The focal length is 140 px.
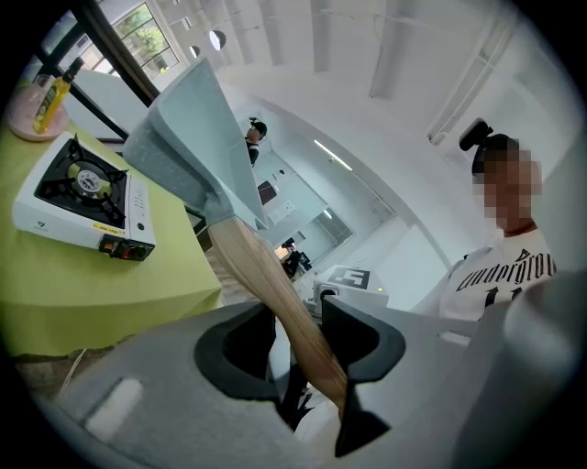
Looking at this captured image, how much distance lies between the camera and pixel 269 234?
344.7 cm

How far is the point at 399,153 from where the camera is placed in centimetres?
130.0

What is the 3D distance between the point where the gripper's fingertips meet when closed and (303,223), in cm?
332.5

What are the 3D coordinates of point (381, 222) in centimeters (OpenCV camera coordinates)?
(208.3, -14.7, 310.6)

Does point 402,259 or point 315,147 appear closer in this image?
point 402,259

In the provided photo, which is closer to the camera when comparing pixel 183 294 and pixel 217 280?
pixel 183 294

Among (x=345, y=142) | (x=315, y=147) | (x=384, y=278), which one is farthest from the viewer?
(x=315, y=147)

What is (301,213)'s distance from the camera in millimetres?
3487

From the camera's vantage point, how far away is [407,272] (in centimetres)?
101.1

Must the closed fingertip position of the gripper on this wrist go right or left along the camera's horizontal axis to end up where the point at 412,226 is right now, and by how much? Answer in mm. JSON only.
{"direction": "right", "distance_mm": 1134}

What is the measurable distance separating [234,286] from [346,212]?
2864 millimetres

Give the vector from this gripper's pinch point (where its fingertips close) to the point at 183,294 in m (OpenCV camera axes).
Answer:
(-0.346, 0.146, 0.213)

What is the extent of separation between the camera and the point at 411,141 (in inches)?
52.20

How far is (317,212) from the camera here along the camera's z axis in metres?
3.454

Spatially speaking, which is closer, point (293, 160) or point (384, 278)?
point (384, 278)

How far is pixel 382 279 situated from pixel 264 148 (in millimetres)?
4442

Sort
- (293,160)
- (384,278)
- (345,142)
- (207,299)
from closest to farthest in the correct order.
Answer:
1. (207,299)
2. (384,278)
3. (345,142)
4. (293,160)

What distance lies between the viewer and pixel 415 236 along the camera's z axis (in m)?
1.084

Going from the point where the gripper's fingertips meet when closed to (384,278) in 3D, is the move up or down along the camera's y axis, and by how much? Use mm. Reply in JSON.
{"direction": "down", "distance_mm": 377}

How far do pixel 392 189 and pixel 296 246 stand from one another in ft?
19.020

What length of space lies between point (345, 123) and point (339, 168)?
1.686 meters

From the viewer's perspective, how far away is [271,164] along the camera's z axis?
12.964 feet

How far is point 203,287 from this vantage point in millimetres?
423

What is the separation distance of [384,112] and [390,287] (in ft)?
7.768

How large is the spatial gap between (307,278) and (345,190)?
236.1 centimetres

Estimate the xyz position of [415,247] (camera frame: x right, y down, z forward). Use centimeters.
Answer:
(111.9, 18.6, 105.6)

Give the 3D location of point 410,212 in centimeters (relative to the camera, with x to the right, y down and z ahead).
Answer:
(113.7, -16.0, 115.1)
